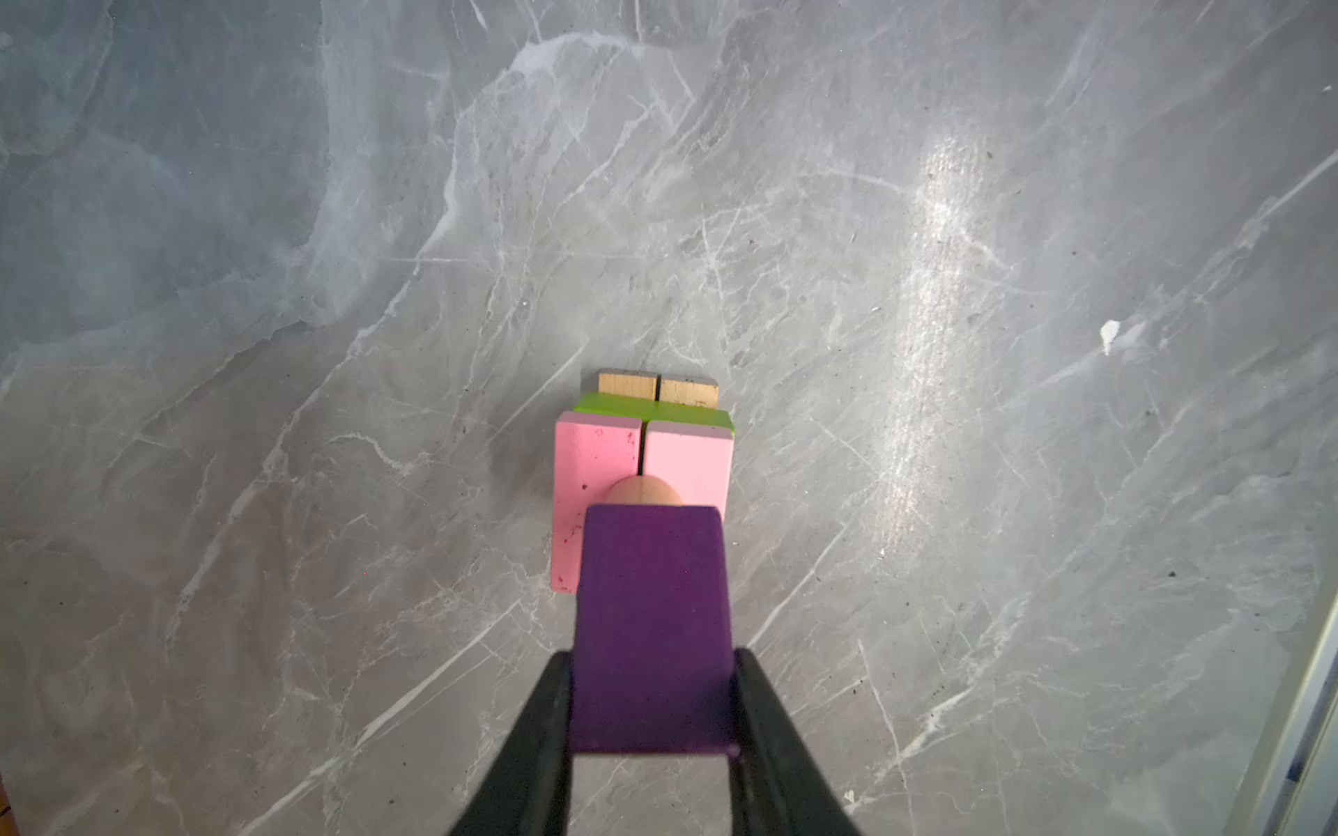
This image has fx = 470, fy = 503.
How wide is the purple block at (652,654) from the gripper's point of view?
roughly 2.9 centimeters
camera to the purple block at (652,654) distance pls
That's 8.7 centimeters.
